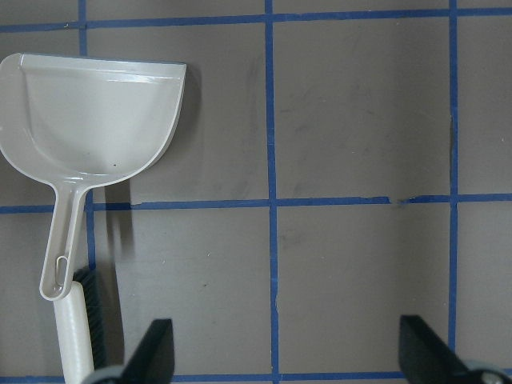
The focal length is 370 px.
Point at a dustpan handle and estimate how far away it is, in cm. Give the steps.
Position in the image: (66, 220)
Endpoints: (52, 300), (71, 183)
Size in pixels = sqrt((71 - 52)^2 + (300 - 183)^2) = 119 px
Physical size ≈ 13.2 cm
Depth = focal length * physical size / size in pixels = 370 * 13.2 / 119 = 41.0 cm
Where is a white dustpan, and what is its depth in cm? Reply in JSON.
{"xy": [86, 123], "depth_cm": 48.5}
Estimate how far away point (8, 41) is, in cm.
48.0
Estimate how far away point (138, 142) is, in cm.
48.6
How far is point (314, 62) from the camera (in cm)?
47.6
